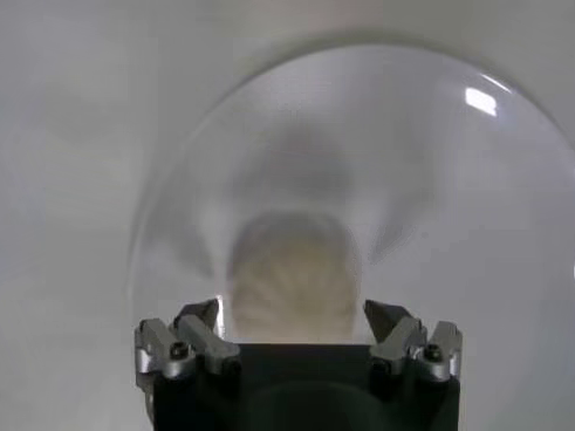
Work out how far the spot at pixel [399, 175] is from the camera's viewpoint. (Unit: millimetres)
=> Approx. 259 mm
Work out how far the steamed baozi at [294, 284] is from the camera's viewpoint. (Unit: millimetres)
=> Approx. 252 mm
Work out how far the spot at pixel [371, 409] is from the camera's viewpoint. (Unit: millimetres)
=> Approx. 125 mm
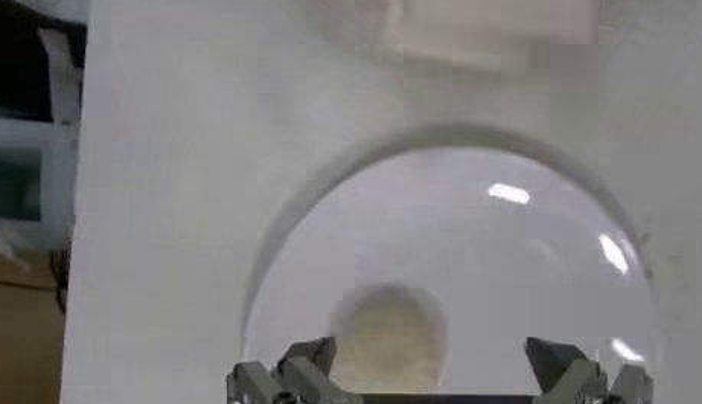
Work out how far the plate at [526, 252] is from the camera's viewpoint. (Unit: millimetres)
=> Approx. 377 mm
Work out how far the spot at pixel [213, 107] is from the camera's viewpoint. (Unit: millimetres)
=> Approx. 395 mm
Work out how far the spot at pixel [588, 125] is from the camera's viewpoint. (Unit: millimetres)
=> Approx. 392 mm
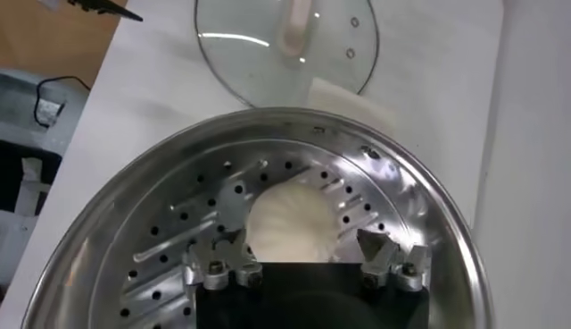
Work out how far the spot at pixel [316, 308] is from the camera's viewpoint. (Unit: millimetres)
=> Approx. 126 mm
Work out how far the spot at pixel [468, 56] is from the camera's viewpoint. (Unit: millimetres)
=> Approx. 508 mm
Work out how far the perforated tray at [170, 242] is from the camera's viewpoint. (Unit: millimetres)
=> Approx. 254 mm
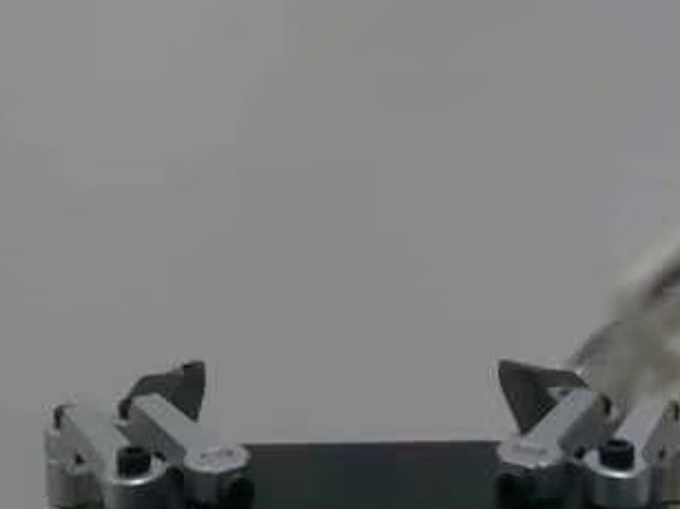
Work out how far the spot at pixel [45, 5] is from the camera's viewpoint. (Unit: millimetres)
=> Approx. 597 mm
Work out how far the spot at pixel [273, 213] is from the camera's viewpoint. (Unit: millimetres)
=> Approx. 613 mm
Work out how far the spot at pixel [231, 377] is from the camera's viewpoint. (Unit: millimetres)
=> Approx. 612 mm
